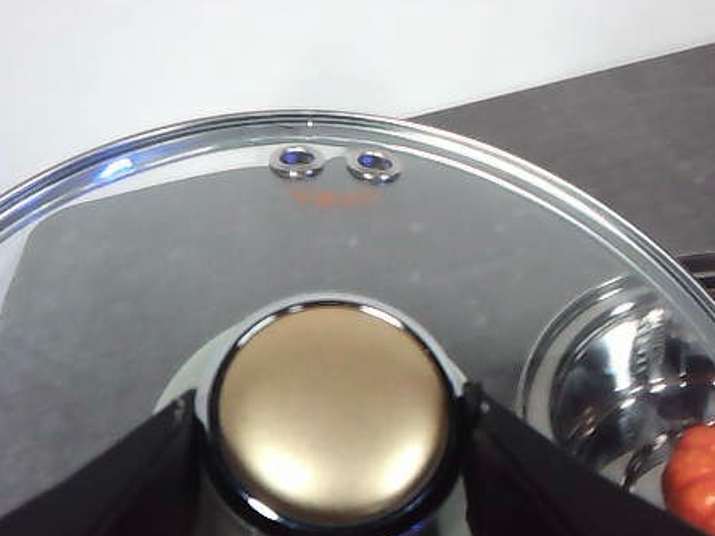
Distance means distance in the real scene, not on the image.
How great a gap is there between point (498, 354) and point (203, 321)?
265 millimetres

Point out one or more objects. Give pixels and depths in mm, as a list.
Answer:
- lid (126,292): 649 mm

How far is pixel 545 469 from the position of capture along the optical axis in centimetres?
9.8

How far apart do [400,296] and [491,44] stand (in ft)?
1.23

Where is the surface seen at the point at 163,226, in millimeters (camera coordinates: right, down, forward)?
(-176, -38, 658)

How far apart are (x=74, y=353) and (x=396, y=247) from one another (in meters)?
0.30

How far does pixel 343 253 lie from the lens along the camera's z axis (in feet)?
2.01

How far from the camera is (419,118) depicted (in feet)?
2.81

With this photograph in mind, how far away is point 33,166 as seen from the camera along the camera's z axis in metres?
0.80

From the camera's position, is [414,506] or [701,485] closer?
[414,506]

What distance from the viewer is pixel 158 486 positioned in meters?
0.10

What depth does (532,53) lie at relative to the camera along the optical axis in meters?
0.83

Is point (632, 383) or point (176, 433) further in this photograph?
point (632, 383)

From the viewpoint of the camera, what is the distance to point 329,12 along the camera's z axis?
0.76m

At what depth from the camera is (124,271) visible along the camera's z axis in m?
0.66

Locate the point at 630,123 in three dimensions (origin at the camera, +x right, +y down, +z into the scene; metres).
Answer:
(0.285, -0.152, 0.779)

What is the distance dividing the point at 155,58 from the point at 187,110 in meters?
0.07

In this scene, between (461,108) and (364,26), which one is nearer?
(364,26)
